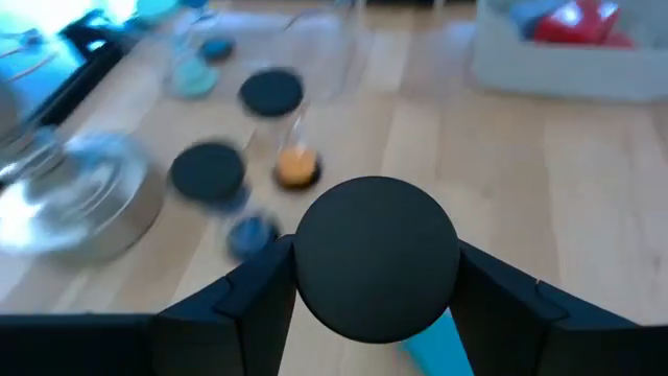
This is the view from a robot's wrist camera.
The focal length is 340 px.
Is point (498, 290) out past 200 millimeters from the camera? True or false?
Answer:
false
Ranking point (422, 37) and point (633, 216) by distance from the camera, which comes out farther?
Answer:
point (422, 37)
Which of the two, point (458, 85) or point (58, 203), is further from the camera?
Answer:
point (458, 85)
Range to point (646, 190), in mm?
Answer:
272 millimeters
